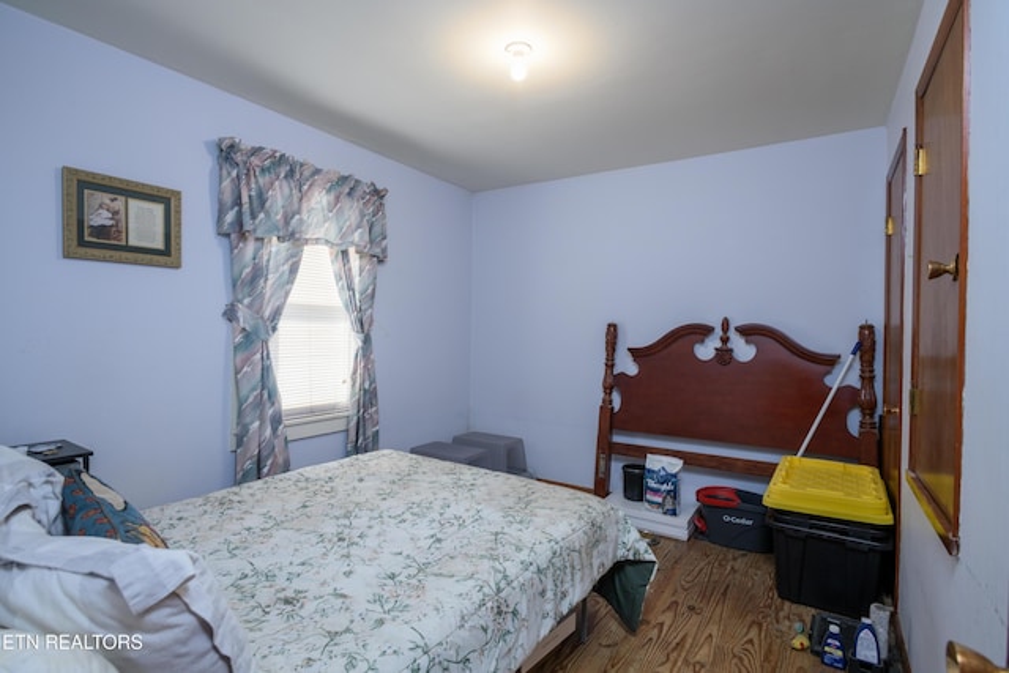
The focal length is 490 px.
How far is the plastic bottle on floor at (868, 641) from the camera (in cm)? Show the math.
Opposite edges: (866, 618), (866, 663)
Real size ~ 16.1 cm
Size in the image = 663 - 618 = 45 px
Distance from the camera = focal length * real size / size in the image = 490 * 16.1 / 45 = 175.3 cm
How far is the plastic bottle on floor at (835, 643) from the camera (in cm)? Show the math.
Opposite edges: (833, 622), (833, 668)
Real size ~ 17.3 cm
Size in the image = 668 - 622 = 46 px
Distance from the camera = focal length * real size / size in the image = 490 * 17.3 / 46 = 184.3 cm
